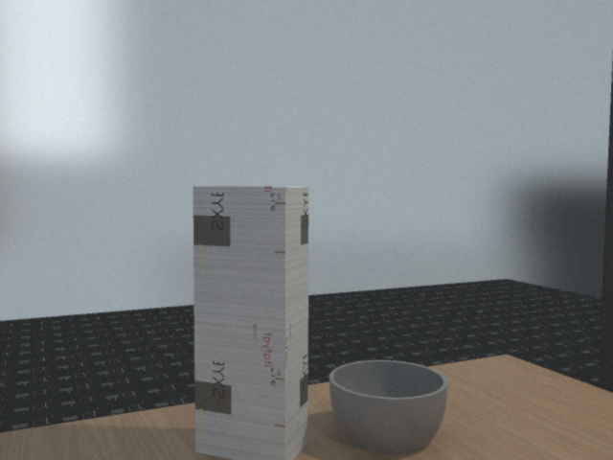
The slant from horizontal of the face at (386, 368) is 89°.
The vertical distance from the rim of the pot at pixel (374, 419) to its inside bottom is 0.05 m.
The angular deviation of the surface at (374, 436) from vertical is 19°.
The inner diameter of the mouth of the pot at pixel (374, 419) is 0.10 m.
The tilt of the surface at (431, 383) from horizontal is 87°.
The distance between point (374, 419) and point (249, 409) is 0.11 m.
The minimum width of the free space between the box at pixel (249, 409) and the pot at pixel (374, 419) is 0.02 m.
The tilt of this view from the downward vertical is 86°.
